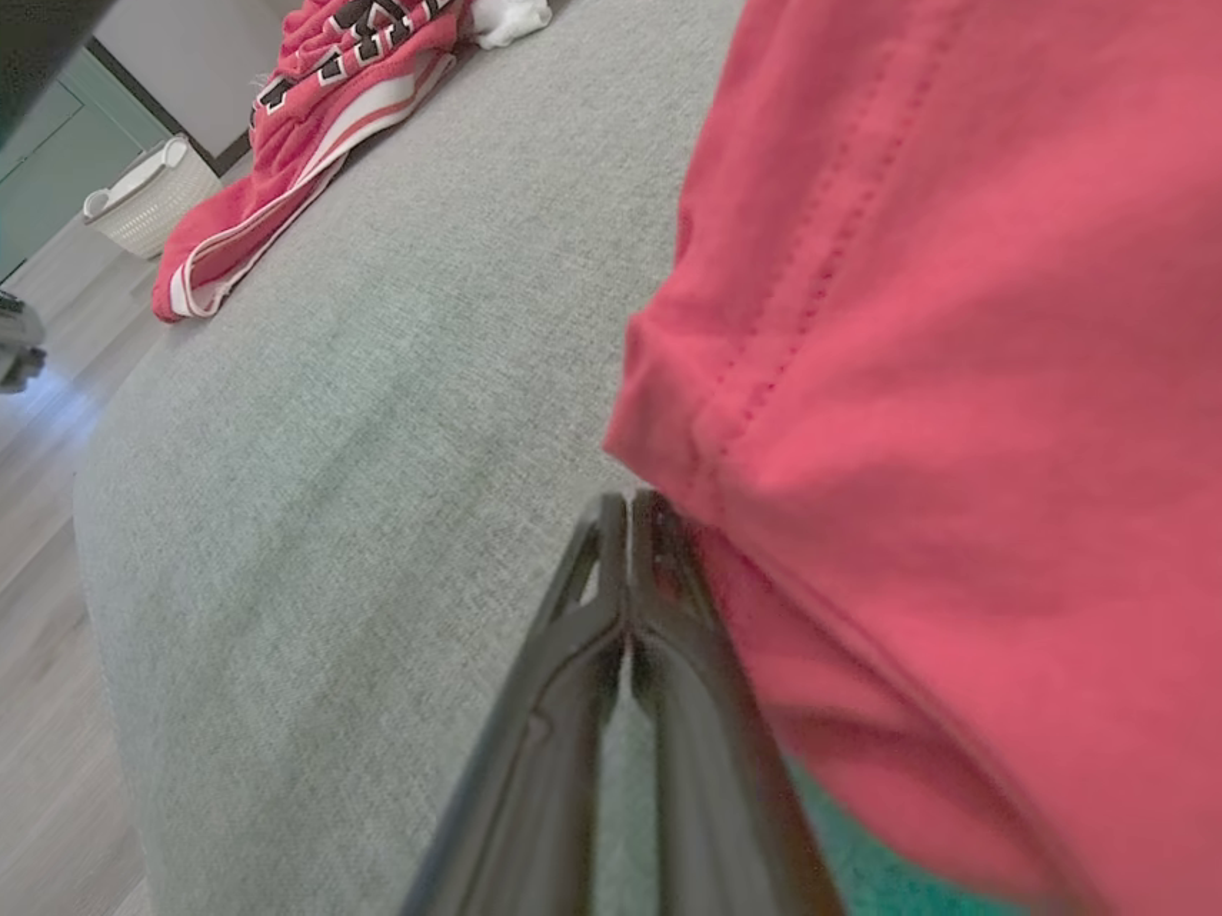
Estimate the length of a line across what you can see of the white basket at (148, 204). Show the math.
Physical size ≈ 28.7 cm
Edge pixels: (109, 236), (204, 160)
Size in the image = √((204 − 109)² + (236 − 160)²) = 122 px
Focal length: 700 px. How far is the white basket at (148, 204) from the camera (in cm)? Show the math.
Depth = focal length × physical size / size in the image = 700 × 28.7 / 122 = 164.7 cm
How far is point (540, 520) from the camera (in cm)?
13.8
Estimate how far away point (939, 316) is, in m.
0.070
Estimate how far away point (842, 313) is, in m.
0.077
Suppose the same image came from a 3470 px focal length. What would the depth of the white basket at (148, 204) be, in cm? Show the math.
Depth = focal length × physical size / size in the image = 3470 × 28.7 / 122 = 816.3 cm
